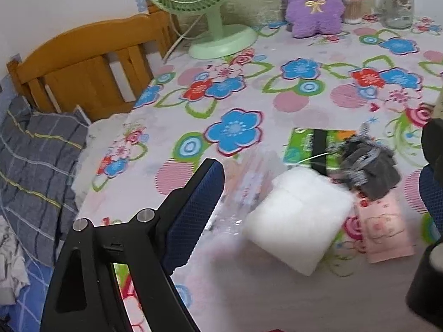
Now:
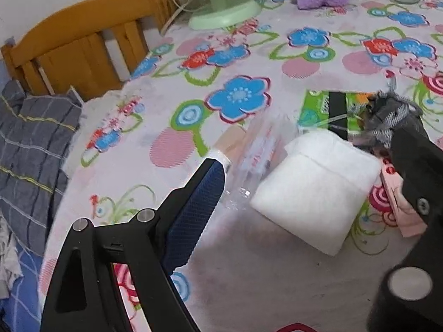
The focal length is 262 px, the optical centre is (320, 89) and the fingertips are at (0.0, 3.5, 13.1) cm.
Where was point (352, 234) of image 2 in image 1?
[326, 259]
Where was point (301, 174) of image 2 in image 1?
[284, 207]
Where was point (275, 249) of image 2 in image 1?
[261, 269]
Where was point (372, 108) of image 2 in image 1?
[346, 151]
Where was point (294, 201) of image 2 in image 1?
[277, 229]
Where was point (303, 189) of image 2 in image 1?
[284, 220]
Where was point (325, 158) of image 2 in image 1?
[304, 193]
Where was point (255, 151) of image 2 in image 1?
[246, 184]
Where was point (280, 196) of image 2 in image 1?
[265, 225]
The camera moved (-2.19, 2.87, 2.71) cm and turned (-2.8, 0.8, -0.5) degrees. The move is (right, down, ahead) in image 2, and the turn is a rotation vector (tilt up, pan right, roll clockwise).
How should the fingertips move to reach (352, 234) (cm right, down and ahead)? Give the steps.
Same point in image 1: (326, 259)
Lens distortion: too large to triangulate
Estimated depth ≈ 17.0 cm
Right of the camera ≈ 2.4 cm
Down from the camera ≈ 10.6 cm
From the fingertips = (right, down, depth) - fingertips = (2.4, 10.6, 17.0) - (0.0, 3.5, 13.1) = (2.4, 7.1, 3.9) cm
Would closing now pinch that exact spot? no
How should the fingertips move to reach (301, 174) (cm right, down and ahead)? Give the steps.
Same point in image 1: (284, 207)
Lens distortion: too large to triangulate
Estimated depth ≈ 18.5 cm
Right of the camera ≈ -1.3 cm
Down from the camera ≈ 6.2 cm
From the fingertips = (right, down, depth) - fingertips = (-1.3, 6.2, 18.5) - (0.0, 3.5, 13.1) = (-1.3, 2.7, 5.4) cm
Would closing now pinch that exact spot? no
